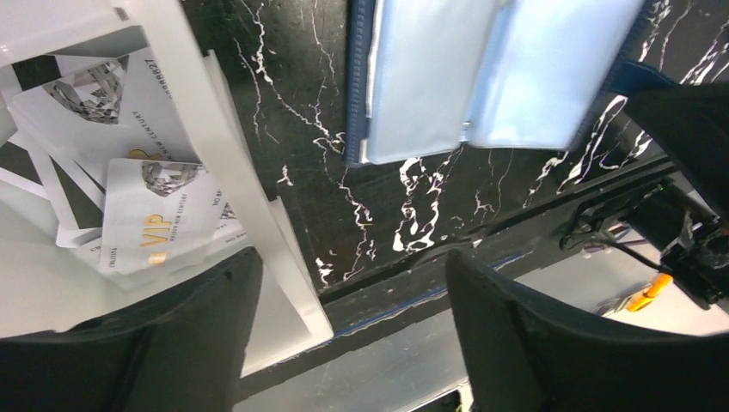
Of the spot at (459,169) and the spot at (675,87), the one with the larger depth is the spot at (459,169).
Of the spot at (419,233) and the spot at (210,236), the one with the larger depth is the spot at (419,233).
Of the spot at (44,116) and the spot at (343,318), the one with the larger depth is the spot at (343,318).
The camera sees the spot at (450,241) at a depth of 34 cm.
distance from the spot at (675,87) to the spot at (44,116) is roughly 30 cm
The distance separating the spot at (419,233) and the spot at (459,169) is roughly 7 cm.
